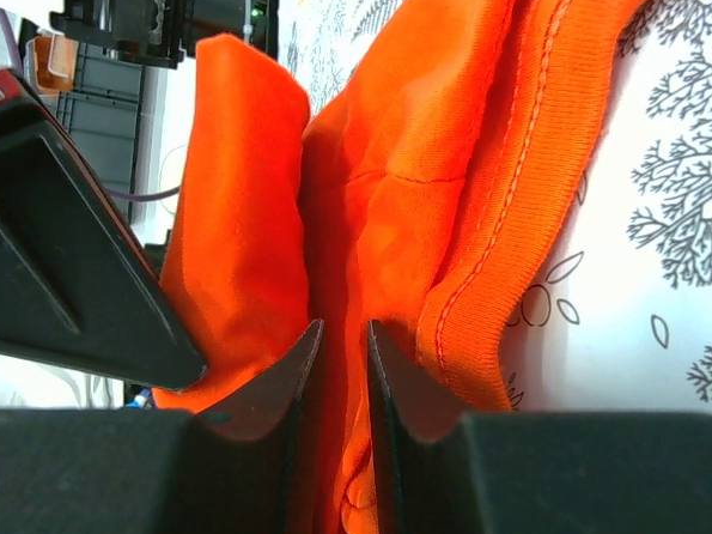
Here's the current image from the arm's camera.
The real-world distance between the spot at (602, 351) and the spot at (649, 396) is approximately 12 mm.
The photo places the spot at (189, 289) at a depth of 141 mm.
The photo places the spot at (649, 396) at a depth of 81 mm.
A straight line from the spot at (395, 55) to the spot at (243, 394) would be 108 mm long.
